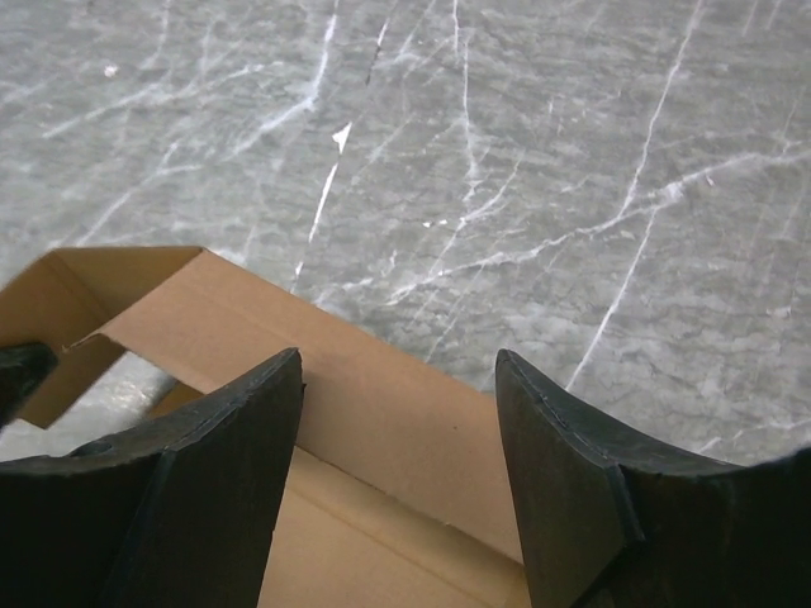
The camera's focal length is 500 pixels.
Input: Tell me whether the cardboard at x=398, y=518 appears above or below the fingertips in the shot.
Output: below
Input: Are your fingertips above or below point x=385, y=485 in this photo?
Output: above
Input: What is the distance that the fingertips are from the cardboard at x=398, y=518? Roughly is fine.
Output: 5 in
